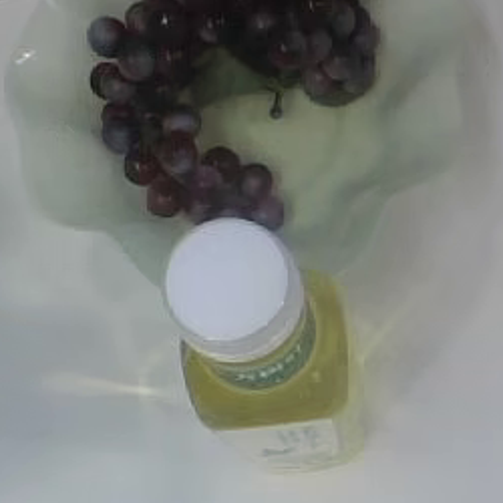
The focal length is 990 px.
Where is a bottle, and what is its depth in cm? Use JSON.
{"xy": [270, 367], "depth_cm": 31.5}
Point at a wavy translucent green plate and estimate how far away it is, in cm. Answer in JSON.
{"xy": [337, 157], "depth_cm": 51.2}
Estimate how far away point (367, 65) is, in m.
0.503
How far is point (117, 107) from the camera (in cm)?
49.6
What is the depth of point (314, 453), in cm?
42.3
